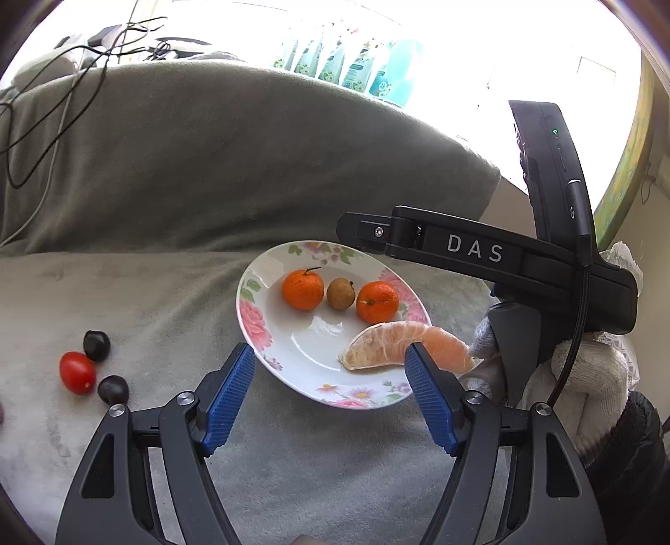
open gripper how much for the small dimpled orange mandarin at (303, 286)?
About 3.6 centimeters.
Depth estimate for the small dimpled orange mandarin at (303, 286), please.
About 21.7 centimeters.
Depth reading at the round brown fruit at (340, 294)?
About 24.1 centimeters.
